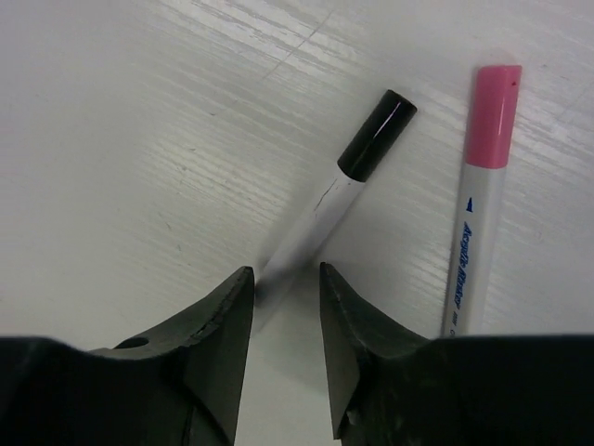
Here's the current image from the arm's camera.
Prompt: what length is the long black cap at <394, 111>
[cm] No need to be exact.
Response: 3 cm

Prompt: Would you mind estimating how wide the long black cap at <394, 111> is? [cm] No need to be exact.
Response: 1 cm

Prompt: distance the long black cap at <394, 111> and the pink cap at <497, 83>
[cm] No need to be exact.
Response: 3 cm

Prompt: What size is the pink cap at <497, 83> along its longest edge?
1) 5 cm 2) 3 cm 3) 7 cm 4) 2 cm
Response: 2)

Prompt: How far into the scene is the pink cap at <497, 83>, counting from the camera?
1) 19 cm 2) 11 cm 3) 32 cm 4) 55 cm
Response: 2)

